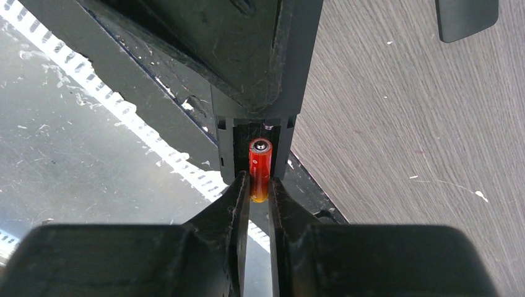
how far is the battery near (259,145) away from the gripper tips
31 millimeters

